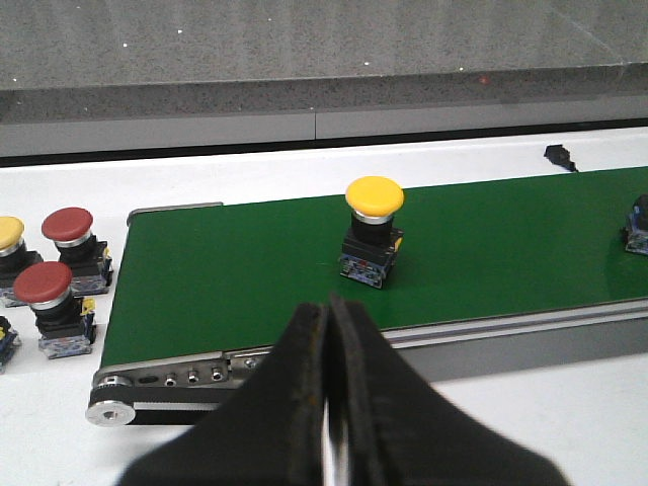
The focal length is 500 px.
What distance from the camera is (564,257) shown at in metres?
0.386

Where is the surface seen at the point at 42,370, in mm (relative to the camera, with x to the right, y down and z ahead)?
(-215, 114, 380)

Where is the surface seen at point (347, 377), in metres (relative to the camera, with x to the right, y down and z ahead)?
(0.004, 0.027, 0.087)

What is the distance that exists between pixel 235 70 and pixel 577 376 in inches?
17.81

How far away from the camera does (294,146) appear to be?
635 mm

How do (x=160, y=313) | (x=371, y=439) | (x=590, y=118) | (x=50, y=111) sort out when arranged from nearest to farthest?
(x=371, y=439), (x=160, y=313), (x=50, y=111), (x=590, y=118)

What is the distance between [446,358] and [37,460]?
28.9cm

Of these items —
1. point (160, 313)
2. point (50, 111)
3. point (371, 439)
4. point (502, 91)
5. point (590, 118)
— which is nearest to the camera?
point (371, 439)

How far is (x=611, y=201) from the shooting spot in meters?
0.435

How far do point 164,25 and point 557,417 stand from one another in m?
0.634

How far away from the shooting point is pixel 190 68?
566 millimetres

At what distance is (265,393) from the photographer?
0.250 feet

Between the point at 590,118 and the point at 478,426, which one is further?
the point at 590,118

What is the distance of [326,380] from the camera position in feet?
0.337

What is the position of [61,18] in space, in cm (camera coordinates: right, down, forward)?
(-35.9, -27.4, 68.1)

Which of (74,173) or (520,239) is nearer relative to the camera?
(520,239)

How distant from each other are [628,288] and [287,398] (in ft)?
1.206

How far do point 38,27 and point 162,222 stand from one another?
1.391 feet

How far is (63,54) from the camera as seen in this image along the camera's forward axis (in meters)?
0.590

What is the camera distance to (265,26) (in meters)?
0.672

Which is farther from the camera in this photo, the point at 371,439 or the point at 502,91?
the point at 502,91

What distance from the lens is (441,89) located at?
586 mm

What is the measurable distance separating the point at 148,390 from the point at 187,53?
1.404ft
